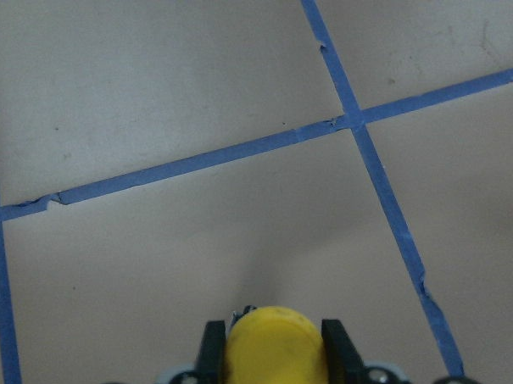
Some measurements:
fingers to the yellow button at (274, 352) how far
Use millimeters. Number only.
20
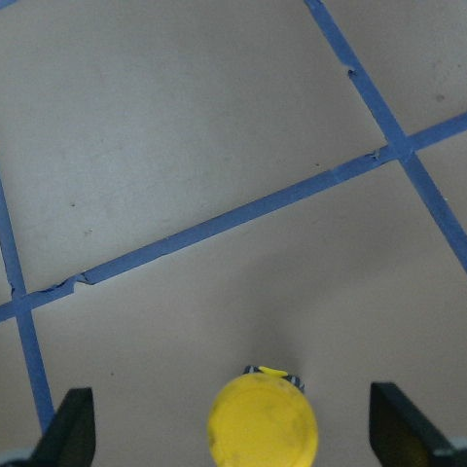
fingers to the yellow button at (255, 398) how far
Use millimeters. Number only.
55
